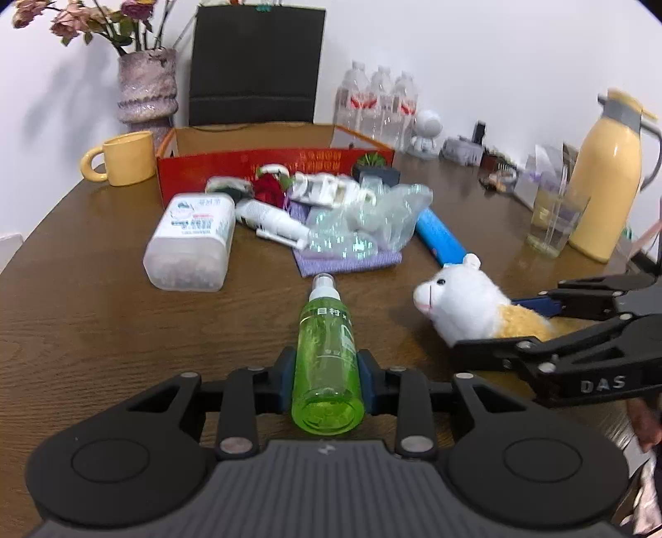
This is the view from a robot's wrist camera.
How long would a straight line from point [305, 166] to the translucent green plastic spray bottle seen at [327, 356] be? 30.8 centimetres
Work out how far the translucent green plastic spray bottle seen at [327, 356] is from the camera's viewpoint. 12.6 centimetres
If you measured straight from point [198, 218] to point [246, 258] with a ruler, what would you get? 6.3 centimetres
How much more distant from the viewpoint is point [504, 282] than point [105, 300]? 8.5 centimetres
